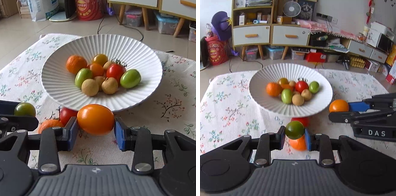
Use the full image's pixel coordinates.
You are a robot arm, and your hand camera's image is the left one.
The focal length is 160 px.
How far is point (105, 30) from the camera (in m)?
1.134
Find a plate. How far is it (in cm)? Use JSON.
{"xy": [62, 75], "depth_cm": 27.9}
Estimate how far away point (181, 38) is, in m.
1.000
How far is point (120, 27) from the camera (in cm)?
114.5
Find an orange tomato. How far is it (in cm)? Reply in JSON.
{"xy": [95, 119], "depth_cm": 13.2}
